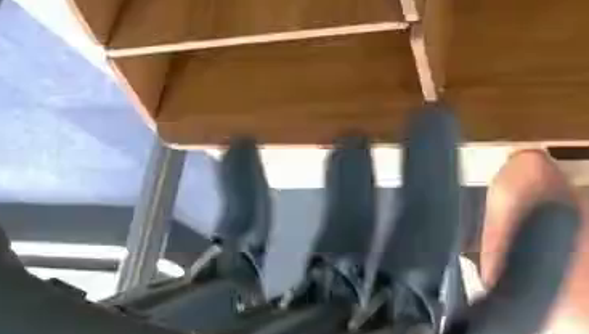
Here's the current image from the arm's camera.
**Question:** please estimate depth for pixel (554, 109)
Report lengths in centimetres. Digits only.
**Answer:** 18.4

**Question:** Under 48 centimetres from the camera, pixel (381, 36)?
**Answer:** yes

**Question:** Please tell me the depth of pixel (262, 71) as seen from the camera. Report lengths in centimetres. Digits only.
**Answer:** 23.9

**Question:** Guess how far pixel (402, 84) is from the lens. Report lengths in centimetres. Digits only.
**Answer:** 21.2

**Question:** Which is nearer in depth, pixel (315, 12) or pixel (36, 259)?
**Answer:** pixel (315, 12)

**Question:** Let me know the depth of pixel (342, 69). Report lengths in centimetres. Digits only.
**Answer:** 22.5

